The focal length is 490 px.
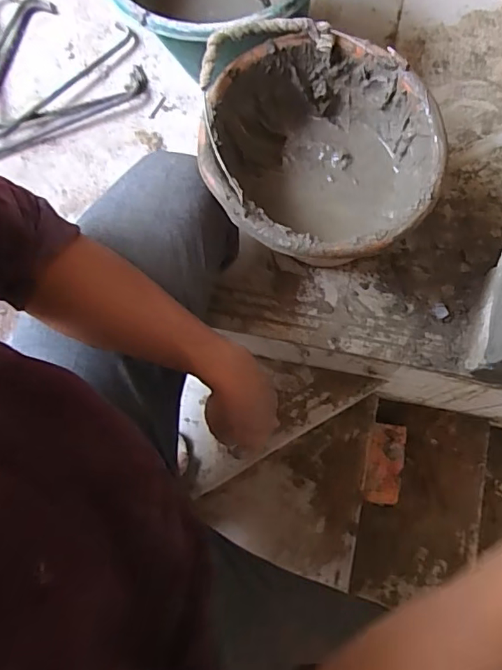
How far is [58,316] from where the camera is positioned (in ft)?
1.430

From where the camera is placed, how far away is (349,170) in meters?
0.568

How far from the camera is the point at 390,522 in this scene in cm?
102.5

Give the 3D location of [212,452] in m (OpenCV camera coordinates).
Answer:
(-0.050, 0.174, 0.761)

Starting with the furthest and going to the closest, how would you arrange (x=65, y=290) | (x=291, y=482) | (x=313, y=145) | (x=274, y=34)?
(x=291, y=482)
(x=313, y=145)
(x=274, y=34)
(x=65, y=290)

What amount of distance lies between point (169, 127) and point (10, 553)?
0.603 meters

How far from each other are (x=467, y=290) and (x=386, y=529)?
0.647m

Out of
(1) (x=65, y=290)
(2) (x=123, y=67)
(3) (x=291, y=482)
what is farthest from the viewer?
(3) (x=291, y=482)

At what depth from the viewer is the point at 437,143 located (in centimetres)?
45.8

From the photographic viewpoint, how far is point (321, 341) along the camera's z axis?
61.1 cm

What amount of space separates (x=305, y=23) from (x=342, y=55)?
4.9 cm

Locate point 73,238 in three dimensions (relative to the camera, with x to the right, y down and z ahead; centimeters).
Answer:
(-14.1, -8.1, 43.4)

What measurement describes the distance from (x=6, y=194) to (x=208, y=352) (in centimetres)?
19.1

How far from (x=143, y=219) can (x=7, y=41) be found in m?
0.445

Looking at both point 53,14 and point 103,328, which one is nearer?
point 103,328

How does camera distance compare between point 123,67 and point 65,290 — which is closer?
point 65,290

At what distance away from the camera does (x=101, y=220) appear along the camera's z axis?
1.639ft

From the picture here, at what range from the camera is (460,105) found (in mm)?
647

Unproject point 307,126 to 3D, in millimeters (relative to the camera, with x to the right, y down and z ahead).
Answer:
(72, -254, 578)

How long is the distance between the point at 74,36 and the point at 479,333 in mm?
697

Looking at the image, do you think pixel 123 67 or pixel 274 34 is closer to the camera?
pixel 274 34

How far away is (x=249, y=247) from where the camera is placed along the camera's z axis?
25.57 inches

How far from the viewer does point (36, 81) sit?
0.737 metres
